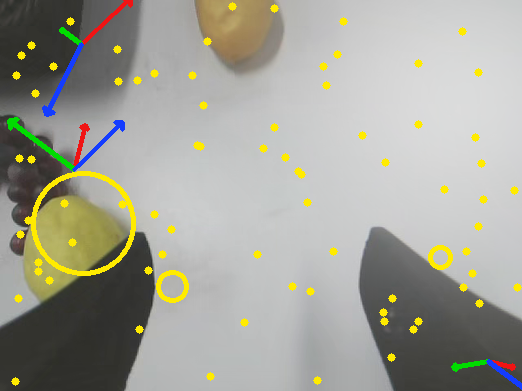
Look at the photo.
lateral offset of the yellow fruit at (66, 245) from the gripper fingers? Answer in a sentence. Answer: The lateral move that lines the hand up with the yellow fruit at (66, 245) is 4.6 in to the left.
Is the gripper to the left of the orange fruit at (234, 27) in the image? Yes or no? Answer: No.
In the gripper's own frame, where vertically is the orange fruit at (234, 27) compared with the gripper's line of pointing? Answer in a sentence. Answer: Measured in the wrist cam image, the orange fruit at (234, 27)'s vertical distance from the end effector's aim line is 2.1 in up.
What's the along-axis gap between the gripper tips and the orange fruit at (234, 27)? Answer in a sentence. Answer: Measured along the approach axis, the fingertips are short of the orange fruit at (234, 27) by 8.9 in.
